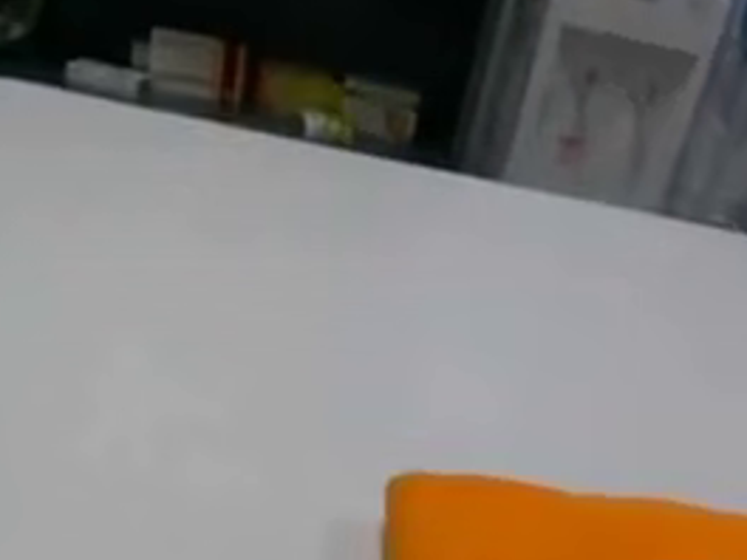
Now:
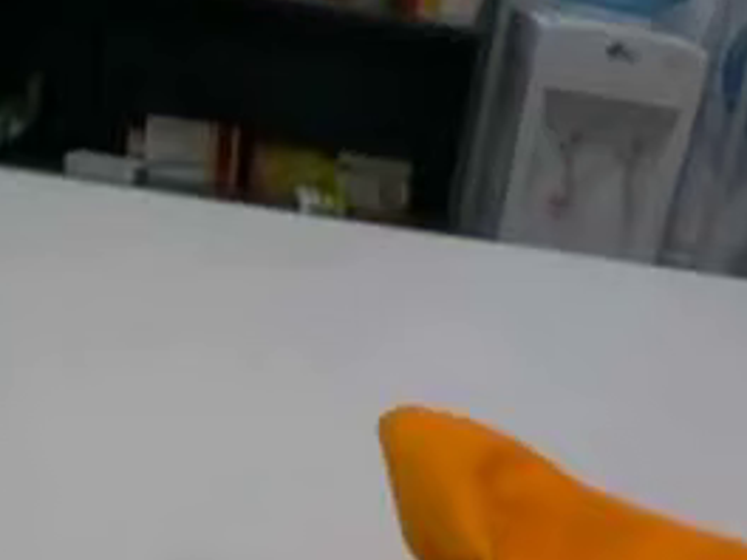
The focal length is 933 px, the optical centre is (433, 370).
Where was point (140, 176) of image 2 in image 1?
[142, 90]
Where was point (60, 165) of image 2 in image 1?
[62, 75]
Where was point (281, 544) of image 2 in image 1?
[312, 486]
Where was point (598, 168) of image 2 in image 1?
[610, 110]
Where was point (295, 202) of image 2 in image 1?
[300, 125]
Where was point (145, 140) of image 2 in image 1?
[149, 52]
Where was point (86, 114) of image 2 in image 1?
[89, 22]
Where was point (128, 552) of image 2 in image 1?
[163, 487]
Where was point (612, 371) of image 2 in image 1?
[633, 326]
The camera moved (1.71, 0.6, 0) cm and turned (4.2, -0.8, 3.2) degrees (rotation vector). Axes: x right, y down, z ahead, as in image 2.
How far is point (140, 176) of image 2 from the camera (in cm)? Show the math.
In image 1: (142, 90)
Lens distortion: small
Corrected for the turn = (142, 90) rotated by (-4.2, 0.8, -3.2) degrees = (148, 180)
Disparity in x = 148 - 140 = 8 px, too small to triangulate
Estimated depth ~ 173.5 cm
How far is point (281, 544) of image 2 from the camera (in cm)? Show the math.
In image 1: (312, 486)
Lens distortion: small
Corrected for the turn = (312, 486) rotated by (-4.2, 0.8, -3.2) degrees = (332, 562)
Disparity in x = 332 - 281 = 51 px
Pixels from centre = 332 - 433 = -101 px
Depth = (focal length * move right - pixels from centre * move ahead) / disparity = (933 * 1.71 - (-101) * 0) / 51 = (1595.43 - 0) / 51 = 1595.43 / 51 = 31.3 cm
